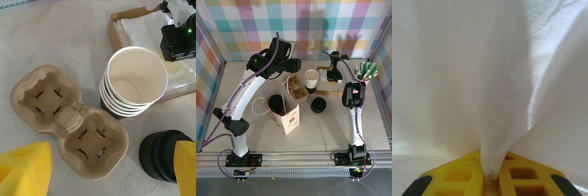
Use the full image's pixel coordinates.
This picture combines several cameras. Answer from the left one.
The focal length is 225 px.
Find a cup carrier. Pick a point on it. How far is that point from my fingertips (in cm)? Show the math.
Where the fingertips would meet: pixel (112, 153), depth ≈ 9.3 cm
Cup carrier: pixel (68, 122), depth ≈ 37.5 cm
Forward = object depth − fingertip depth = 37.5 − 9.3 = 28.2 cm
Right of the fingertips ≈ -7.1 cm
Down from the fingertips ≈ 5.5 cm
Distance = √(forward² + right² + down²) = √(28.2² + (-7.1)² + 5.5²) = 29.6 cm
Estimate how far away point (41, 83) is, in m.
0.418
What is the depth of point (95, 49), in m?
0.517
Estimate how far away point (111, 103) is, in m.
0.342
